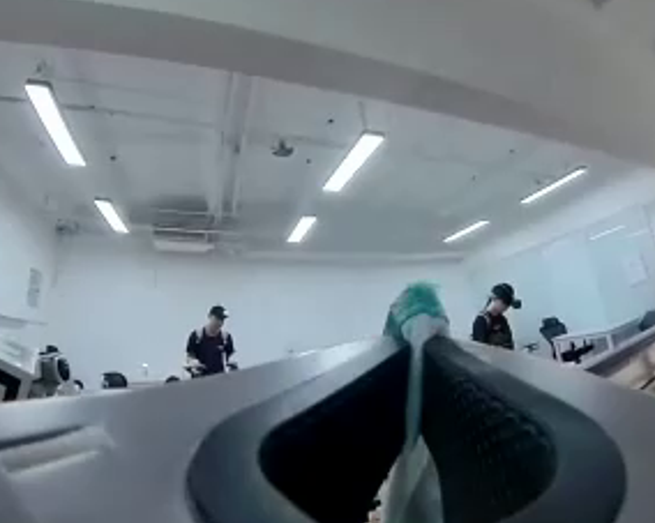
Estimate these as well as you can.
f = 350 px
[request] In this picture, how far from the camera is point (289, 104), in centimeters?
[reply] 348.9 centimeters
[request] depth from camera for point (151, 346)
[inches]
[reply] 218.3 inches
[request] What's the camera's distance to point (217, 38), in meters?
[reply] 0.949 meters
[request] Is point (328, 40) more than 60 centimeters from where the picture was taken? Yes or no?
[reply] yes
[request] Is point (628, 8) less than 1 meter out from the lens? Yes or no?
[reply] no
